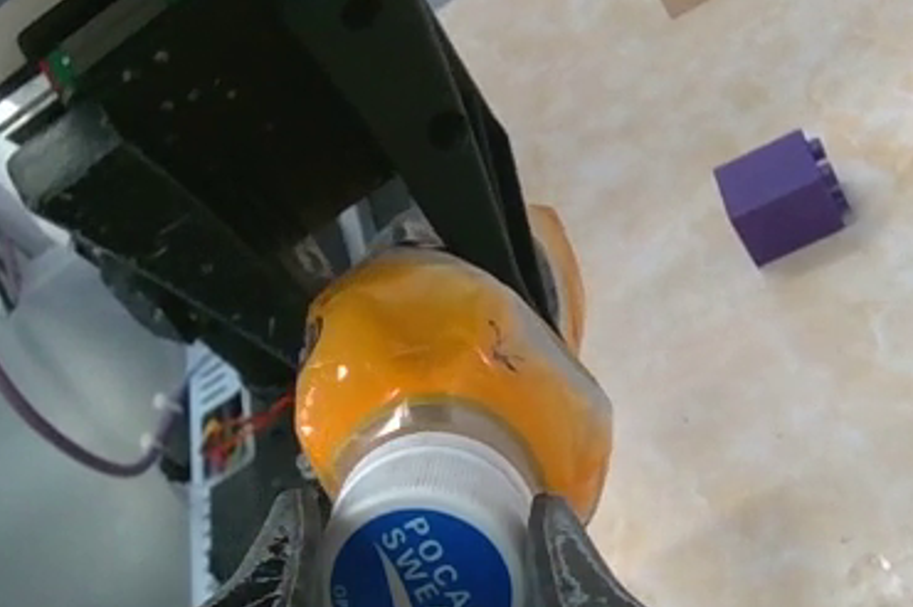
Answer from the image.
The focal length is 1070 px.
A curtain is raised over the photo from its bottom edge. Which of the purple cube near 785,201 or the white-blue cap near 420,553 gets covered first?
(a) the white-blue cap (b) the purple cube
a
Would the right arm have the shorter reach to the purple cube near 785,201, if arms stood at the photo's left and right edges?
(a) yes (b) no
a
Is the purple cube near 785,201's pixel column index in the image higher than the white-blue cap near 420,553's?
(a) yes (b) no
a
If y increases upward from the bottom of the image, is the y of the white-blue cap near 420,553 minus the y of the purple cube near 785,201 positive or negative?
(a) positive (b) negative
b
